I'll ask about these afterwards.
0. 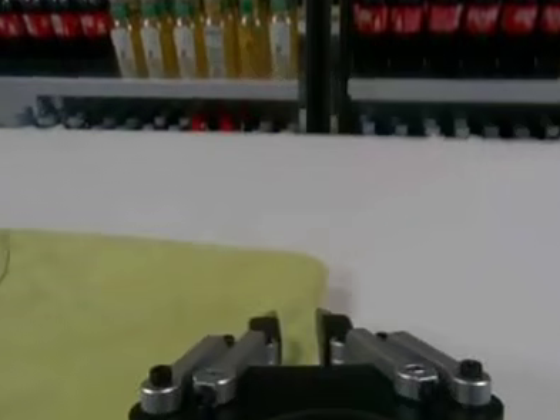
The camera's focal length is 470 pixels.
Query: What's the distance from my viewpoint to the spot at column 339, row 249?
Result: 35.5 centimeters
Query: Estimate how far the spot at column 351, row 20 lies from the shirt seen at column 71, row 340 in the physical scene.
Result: 87.8 centimeters
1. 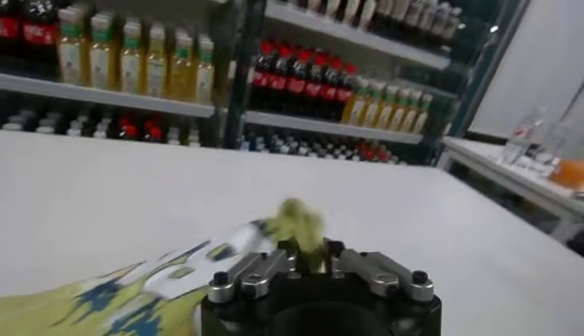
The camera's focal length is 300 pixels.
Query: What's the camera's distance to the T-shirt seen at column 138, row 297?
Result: 25.1 centimeters
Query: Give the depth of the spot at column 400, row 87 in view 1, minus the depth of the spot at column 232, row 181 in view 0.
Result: 88.5 centimeters
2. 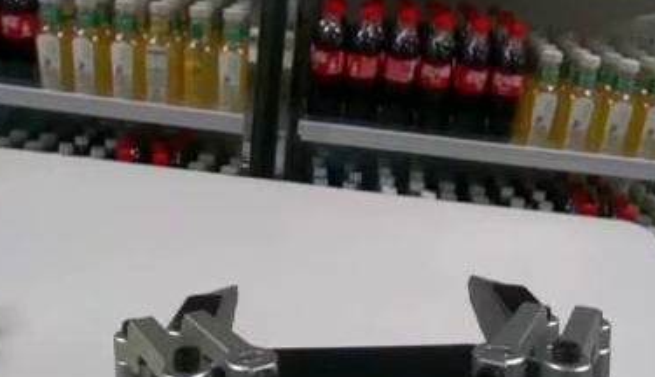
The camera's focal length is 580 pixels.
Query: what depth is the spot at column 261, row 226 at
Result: 55.6 centimeters
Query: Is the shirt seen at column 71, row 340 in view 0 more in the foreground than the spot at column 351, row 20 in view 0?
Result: yes
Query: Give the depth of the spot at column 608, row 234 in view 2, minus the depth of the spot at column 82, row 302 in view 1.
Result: 39.5 centimeters
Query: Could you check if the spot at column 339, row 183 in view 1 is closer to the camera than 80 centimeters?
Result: yes
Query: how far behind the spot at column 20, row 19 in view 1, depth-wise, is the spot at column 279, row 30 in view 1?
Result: 47.9 centimeters
